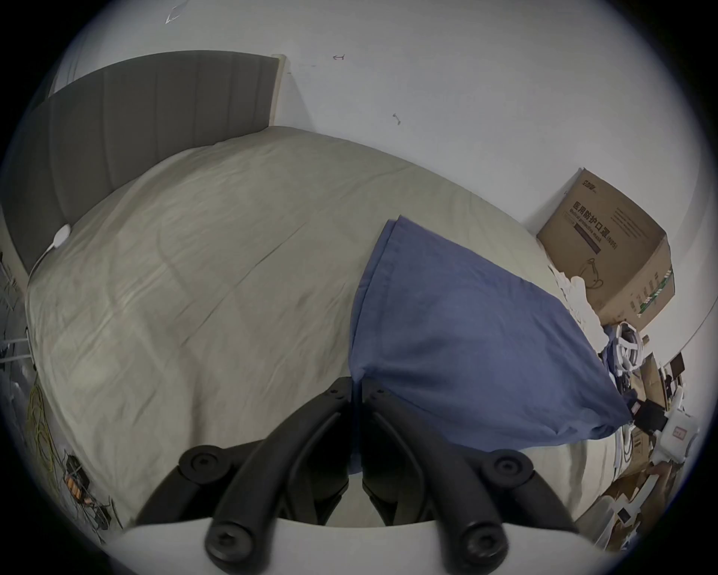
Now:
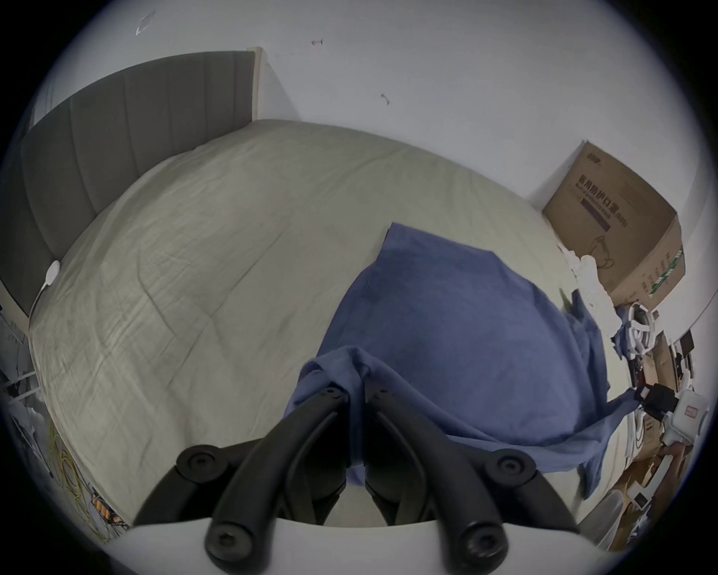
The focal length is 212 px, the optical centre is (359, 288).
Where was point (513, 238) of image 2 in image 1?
[506, 254]
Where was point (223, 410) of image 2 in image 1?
[237, 371]
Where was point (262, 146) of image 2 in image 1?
[281, 151]
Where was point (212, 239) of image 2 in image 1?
[236, 223]
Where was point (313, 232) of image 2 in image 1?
[329, 229]
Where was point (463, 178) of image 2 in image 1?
[463, 199]
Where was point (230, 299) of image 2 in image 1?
[252, 274]
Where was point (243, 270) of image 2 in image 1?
[266, 252]
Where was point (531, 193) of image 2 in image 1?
[526, 218]
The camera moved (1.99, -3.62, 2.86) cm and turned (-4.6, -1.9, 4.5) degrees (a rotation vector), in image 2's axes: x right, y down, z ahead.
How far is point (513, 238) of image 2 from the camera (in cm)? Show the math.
Match in image 1: (506, 254)
Lens distortion: too large to triangulate
Estimated depth ≈ 43.2 cm
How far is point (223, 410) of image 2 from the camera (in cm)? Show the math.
Match in image 1: (237, 371)
Lens distortion: too large to triangulate
Estimated depth ≈ 13.7 cm
